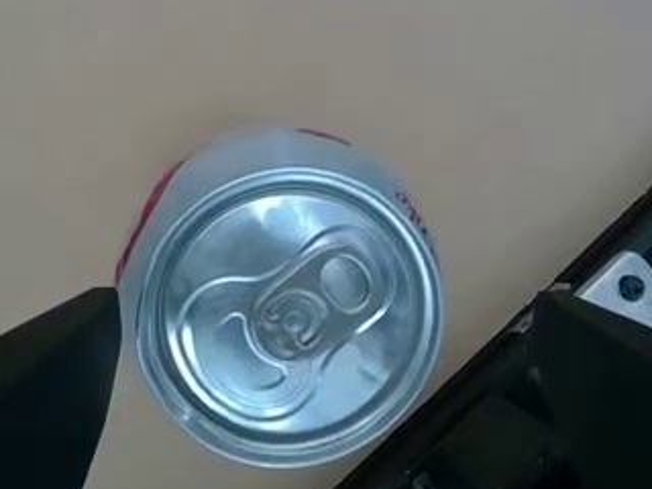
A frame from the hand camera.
Looking at this photo, what's the depth of the surface at x=133, y=473? A rough figure will do. 22 centimeters
Distance of the surface at x=239, y=428 from the lens? A rough figure will do. 12 centimeters
Say the depth of the surface at x=298, y=62. A rough figure will do. 22 centimeters
Who's closer to the camera, the surface at x=249, y=359 or the surface at x=492, y=349? The surface at x=249, y=359
how far is the surface at x=516, y=349 from the surface at x=249, y=359 in real life
A rough figure will do. 14 centimeters
